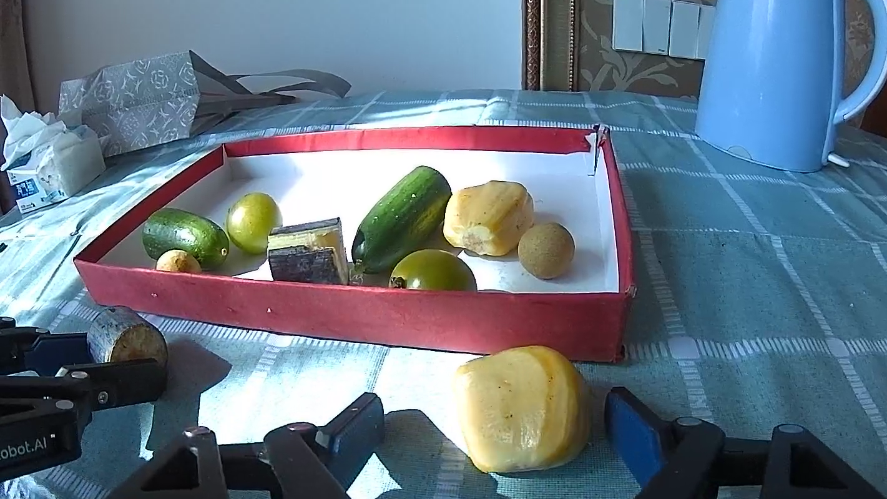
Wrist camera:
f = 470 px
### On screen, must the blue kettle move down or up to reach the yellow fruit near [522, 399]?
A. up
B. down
B.

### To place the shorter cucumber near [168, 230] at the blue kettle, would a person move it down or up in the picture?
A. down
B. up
B.

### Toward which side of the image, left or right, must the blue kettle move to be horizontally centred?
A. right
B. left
B.

